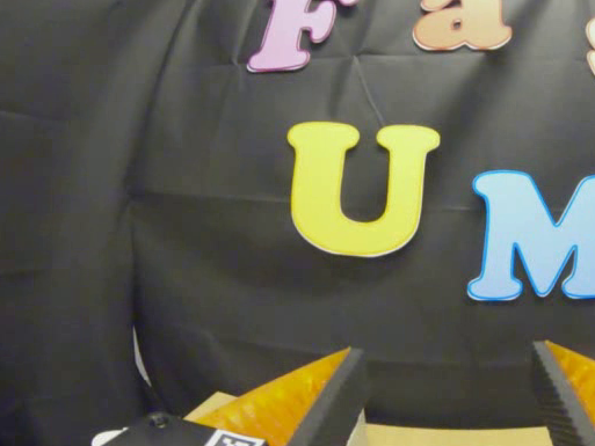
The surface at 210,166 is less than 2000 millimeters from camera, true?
yes
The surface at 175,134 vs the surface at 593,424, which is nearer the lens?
the surface at 593,424
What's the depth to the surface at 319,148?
roughly 854 millimeters
